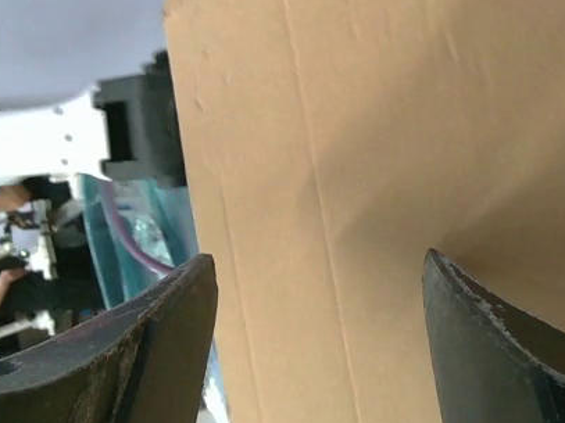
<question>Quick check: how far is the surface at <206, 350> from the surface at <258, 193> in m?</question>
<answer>0.07 m</answer>
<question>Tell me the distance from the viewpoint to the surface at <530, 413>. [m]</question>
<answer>0.07 m</answer>
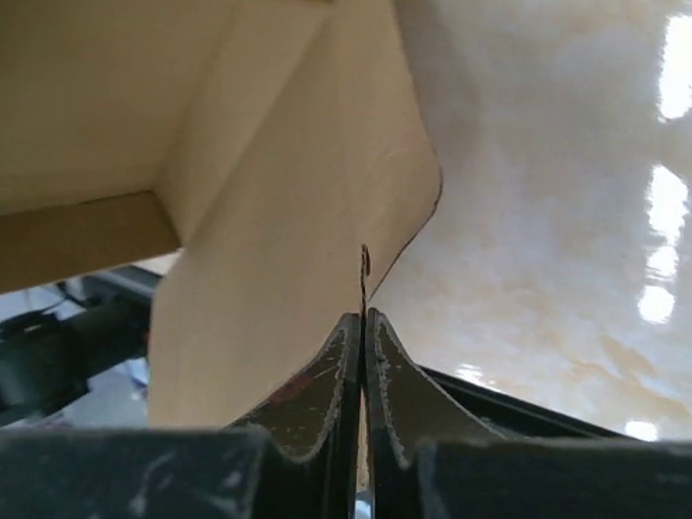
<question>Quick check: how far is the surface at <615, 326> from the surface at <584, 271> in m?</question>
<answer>0.03 m</answer>
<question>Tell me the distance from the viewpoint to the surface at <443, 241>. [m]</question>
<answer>0.30 m</answer>
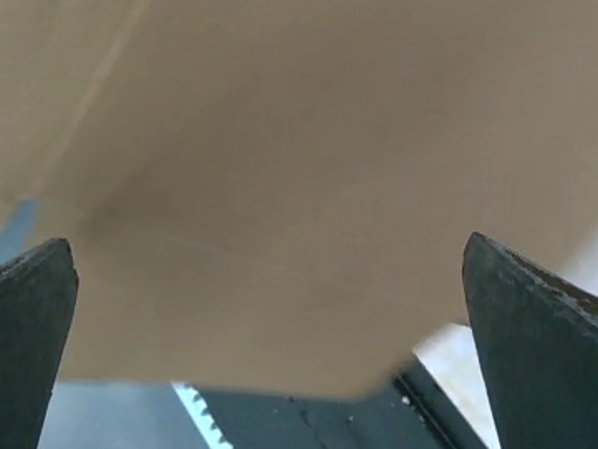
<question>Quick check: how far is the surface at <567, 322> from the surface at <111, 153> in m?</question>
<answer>0.10 m</answer>
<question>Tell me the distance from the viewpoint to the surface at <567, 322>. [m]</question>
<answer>0.10 m</answer>
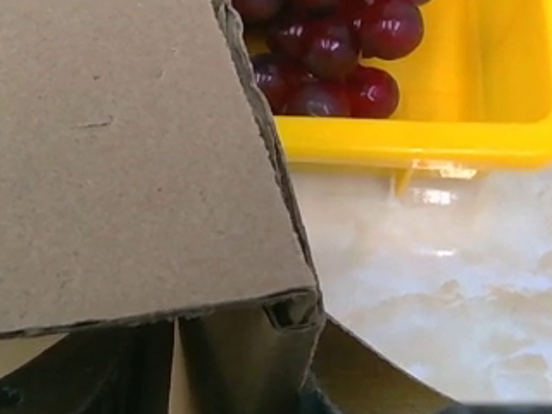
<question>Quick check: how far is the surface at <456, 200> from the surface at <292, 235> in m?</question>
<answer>0.19 m</answer>
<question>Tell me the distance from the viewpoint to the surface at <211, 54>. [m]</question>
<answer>0.10 m</answer>
